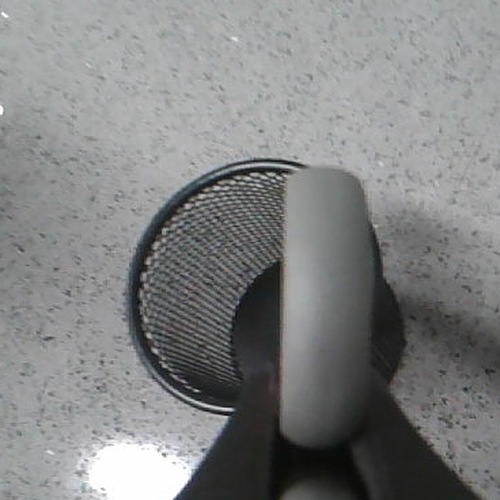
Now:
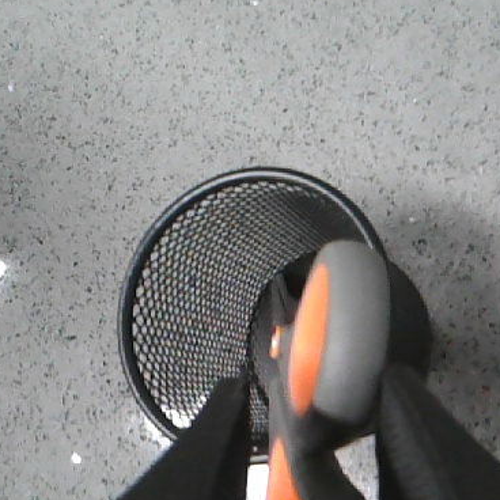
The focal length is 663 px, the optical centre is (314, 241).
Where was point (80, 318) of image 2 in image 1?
[59, 319]
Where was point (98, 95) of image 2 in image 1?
[84, 117]
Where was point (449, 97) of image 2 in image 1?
[408, 121]
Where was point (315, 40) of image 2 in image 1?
[290, 71]
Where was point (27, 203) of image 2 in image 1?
[10, 213]
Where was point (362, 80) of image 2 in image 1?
[331, 106]
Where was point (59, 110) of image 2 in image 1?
[45, 130]
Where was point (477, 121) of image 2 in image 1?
[433, 141]
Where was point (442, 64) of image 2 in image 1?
[402, 93]
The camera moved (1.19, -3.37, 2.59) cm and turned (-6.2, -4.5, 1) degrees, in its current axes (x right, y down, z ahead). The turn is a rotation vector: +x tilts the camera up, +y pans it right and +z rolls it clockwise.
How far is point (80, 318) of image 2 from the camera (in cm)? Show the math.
Same point in image 1: (59, 319)
Lens distortion: small
With the camera's turn undone = (59, 319) rotated by (6.2, 4.5, -1) degrees = (119, 250)
Shift in y = 250 - 318 = -68 px
Pixels from centre = 250 - 241 = 9 px
Depth = (focal length · move down - pixels from centre · move ahead) / shift = (663 · (-3.37) - 9 · 2.59) / (-68) = (-2234.31 - 23.31) / (-68) = -2257.62 / (-68) = 33.2 cm
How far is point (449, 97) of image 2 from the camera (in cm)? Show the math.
Same point in image 1: (408, 121)
Lens distortion: small
With the camera's turn undone = (408, 121) rotated by (6.2, 4.5, -1) degrees = (462, 41)
Shift in y = 41 - 97 = -56 px
Pixels from centre = 41 - 241 = -200 px
Depth = (focal length · move down - pixels from centre · move ahead) / shift = (663 · (-3.37) - (-200) · 2.59) / (-56) = (-2234.31 - (-518)) / (-56) = -1716.31 / (-56) = 30.6 cm
